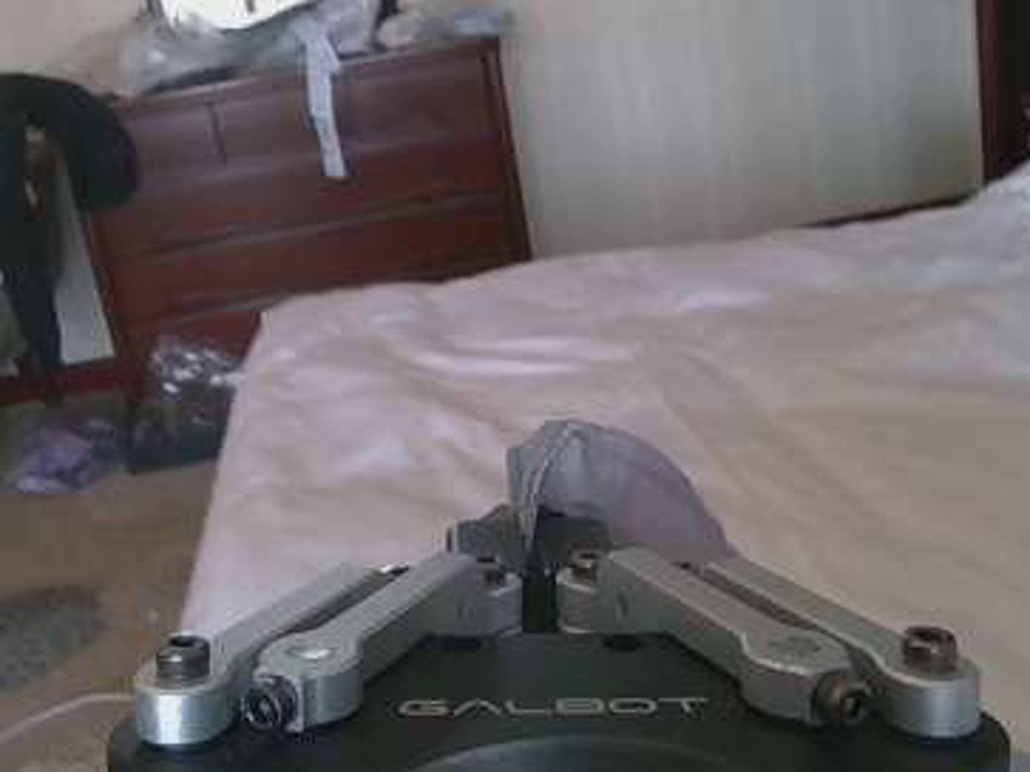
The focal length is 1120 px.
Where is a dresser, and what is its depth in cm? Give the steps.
Location: (316, 183)
Edge pixels: (94, 256), (518, 177)
Apparent size = √((518 - 94)² + (256 - 177)²) = 431 px
Actual size ≈ 115.5 cm
Distance from the camera = focal length × actual size / apparent size = 1120 × 115.5 / 431 = 300.1 cm
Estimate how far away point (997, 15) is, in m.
3.437
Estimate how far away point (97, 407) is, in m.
3.277
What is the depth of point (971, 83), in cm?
360.0
